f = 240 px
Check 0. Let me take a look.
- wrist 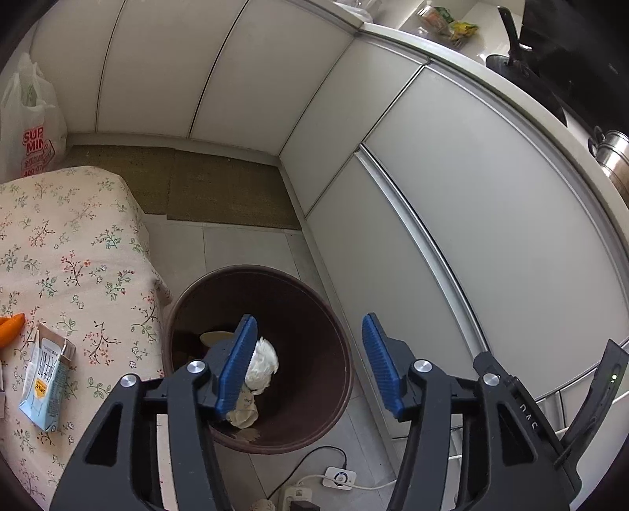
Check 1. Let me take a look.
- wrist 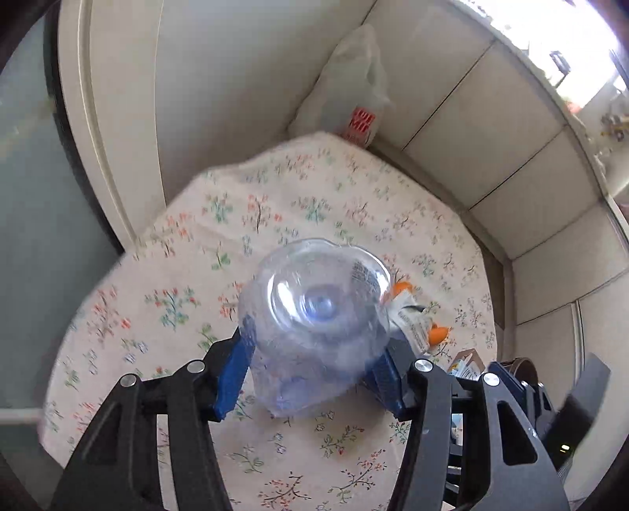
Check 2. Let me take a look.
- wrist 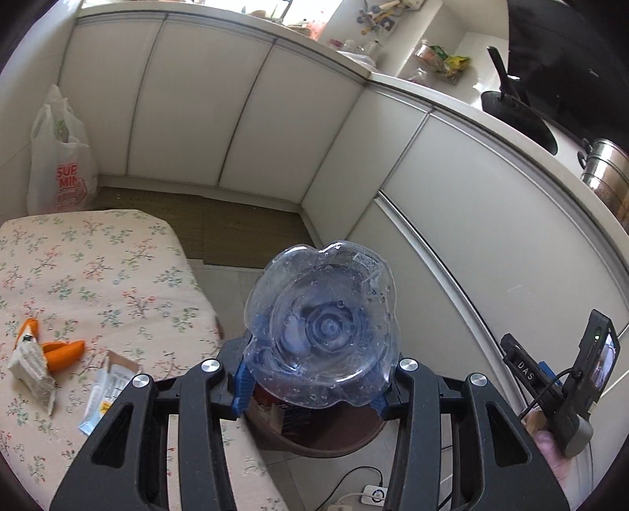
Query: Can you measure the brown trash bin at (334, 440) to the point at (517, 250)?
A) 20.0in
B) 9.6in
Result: A
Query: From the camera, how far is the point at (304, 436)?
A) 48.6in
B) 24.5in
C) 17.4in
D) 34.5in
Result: C
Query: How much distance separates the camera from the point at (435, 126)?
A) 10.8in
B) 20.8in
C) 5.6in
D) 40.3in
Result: B
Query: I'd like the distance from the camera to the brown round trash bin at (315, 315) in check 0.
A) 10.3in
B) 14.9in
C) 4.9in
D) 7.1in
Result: B
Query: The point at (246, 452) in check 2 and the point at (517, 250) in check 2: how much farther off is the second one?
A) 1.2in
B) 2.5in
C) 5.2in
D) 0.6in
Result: C
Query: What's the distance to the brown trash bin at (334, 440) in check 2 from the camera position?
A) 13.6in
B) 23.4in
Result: A
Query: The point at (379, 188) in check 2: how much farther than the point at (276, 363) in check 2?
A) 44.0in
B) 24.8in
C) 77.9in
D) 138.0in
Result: B
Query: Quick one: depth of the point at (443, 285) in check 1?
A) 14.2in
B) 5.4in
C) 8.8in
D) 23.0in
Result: A
